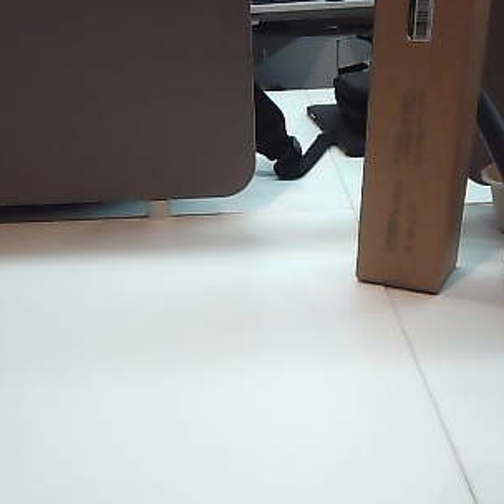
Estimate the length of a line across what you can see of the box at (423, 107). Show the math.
Physical size ≈ 7.5 cm
Endpoints: (369, 102), (475, 112)
Size in the image = sqrt((475 - 369)^2 + (112 - 102)^2) = 106 px
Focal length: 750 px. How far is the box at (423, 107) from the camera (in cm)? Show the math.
Depth = focal length * physical size / size in the image = 750 * 7.5 / 106 = 53.1 cm
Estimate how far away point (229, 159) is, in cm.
73.8
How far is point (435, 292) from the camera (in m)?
0.592
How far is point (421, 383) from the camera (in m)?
0.470
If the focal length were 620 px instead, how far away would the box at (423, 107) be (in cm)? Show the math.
Depth = focal length * physical size / size in the image = 620 * 7.5 / 106 = 43.9 cm
